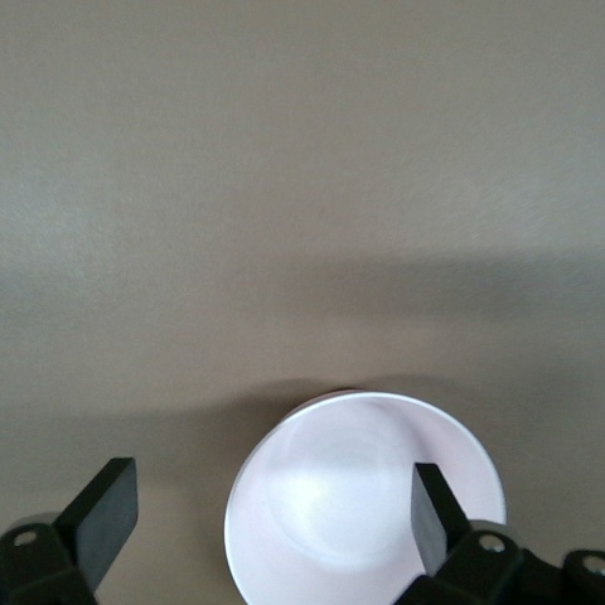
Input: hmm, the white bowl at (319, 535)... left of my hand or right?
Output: right
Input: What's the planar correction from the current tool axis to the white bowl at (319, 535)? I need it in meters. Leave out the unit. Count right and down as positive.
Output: 0.017, 0.060
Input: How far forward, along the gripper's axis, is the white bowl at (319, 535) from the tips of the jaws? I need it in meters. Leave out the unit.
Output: 0.077
